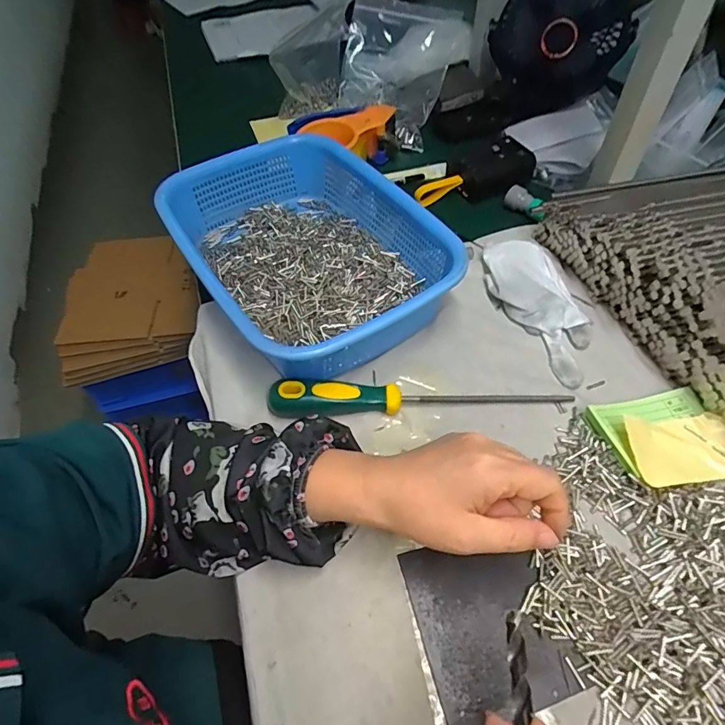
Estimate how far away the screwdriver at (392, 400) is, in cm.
38.7
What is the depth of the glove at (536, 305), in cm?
44.3
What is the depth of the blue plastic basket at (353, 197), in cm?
45.5
